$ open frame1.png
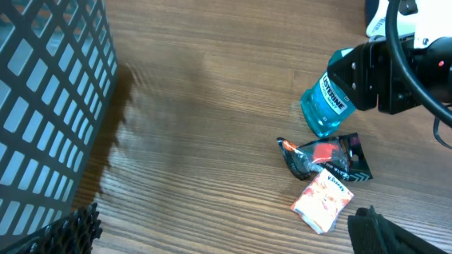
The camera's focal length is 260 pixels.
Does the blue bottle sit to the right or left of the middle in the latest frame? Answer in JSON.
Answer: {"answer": "right"}
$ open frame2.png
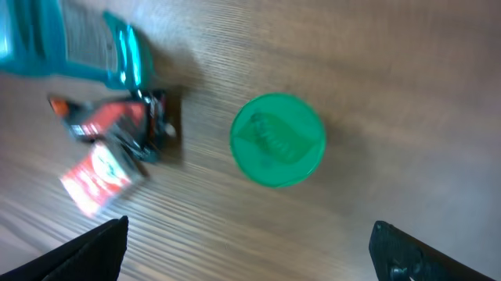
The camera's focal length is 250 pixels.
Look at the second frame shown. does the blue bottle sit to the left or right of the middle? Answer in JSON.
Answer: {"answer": "left"}
